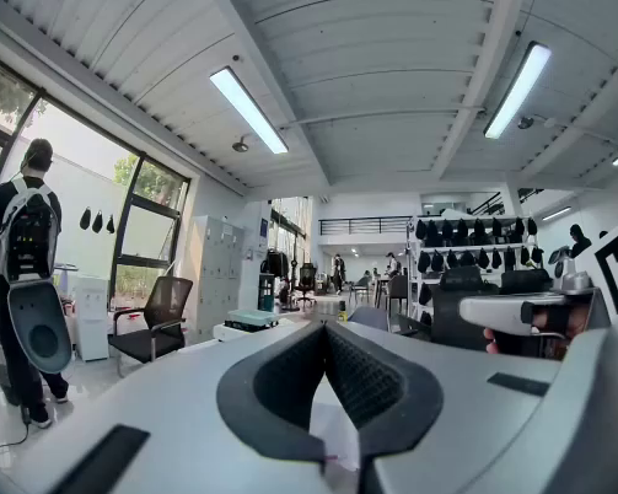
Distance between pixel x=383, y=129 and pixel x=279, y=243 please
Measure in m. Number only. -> 4.0
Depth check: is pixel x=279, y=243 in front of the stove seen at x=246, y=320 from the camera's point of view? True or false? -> False.
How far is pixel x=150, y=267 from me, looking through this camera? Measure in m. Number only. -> 2.4
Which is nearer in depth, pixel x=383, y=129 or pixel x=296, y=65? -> pixel x=296, y=65
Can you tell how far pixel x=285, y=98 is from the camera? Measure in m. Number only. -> 1.5
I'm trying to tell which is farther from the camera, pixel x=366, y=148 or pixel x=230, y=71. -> pixel x=366, y=148
